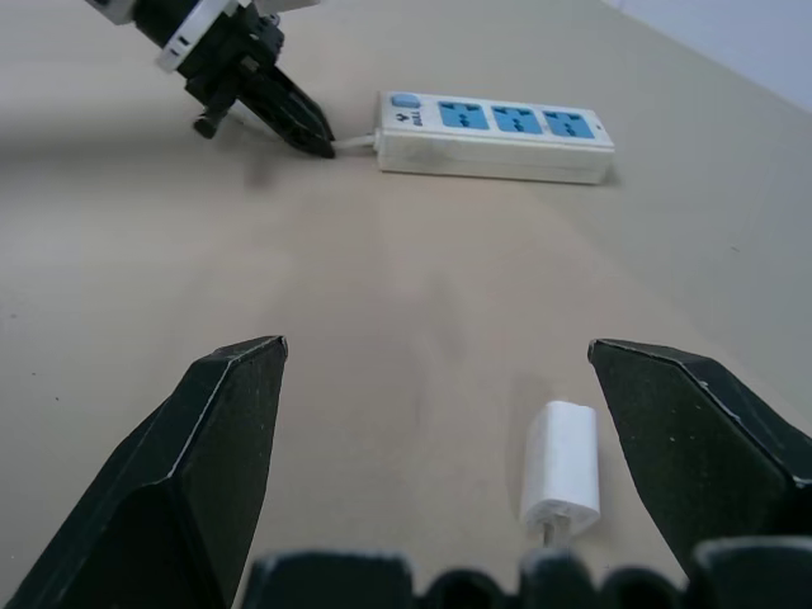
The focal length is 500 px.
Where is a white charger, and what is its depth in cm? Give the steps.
Pixel: (561, 480)
Endpoints: (559, 401), (559, 546)
Size in the image = 546 - 401 = 145 px
True size ~ 5.8 cm
Depth = focal length * true size / size in the image = 500 * 5.8 / 145 = 20.0 cm
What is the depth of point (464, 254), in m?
0.308
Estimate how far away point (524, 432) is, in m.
0.236
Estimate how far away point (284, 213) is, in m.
0.305
